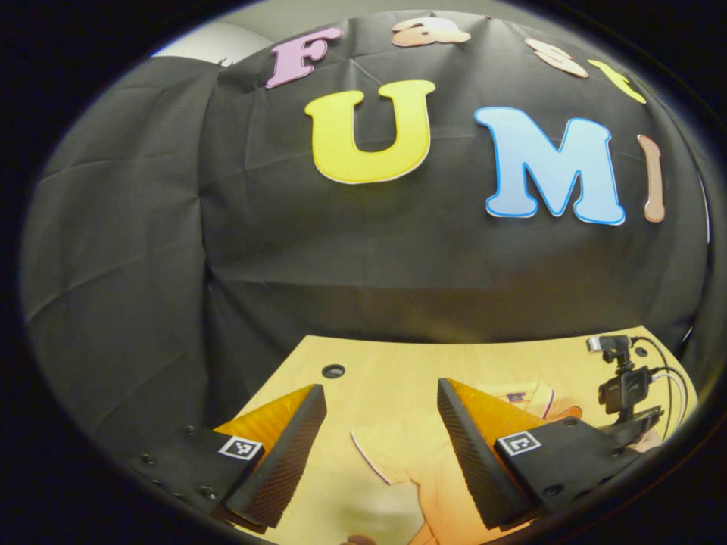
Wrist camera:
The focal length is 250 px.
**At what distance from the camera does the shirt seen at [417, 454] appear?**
It's 289 millimeters away.

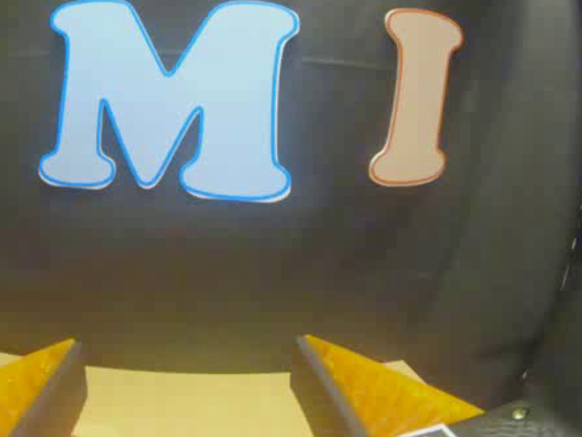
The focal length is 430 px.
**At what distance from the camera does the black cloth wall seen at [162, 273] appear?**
It's 625 millimeters away.

